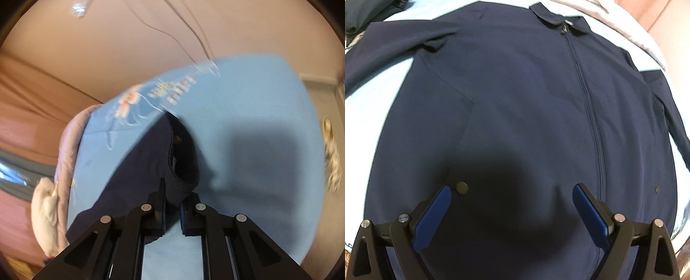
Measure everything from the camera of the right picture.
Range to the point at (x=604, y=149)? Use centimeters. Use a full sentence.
Looking through the camera, the point at (x=604, y=149) is about 17.4 cm away.
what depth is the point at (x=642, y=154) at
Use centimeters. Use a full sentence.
The distance from the camera to the point at (x=642, y=154) is 19.2 cm.
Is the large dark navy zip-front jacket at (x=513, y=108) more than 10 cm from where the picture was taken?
Yes
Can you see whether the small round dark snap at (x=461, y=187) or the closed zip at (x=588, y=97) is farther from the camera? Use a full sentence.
Of the small round dark snap at (x=461, y=187) and the closed zip at (x=588, y=97), the camera is farther from the closed zip.
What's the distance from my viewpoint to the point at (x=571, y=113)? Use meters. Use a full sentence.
The camera is separated from the point at (x=571, y=113) by 0.182 m.
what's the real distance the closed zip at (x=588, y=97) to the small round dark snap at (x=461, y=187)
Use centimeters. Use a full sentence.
Taking depth into account, the closed zip at (x=588, y=97) and the small round dark snap at (x=461, y=187) are 19.8 cm apart.
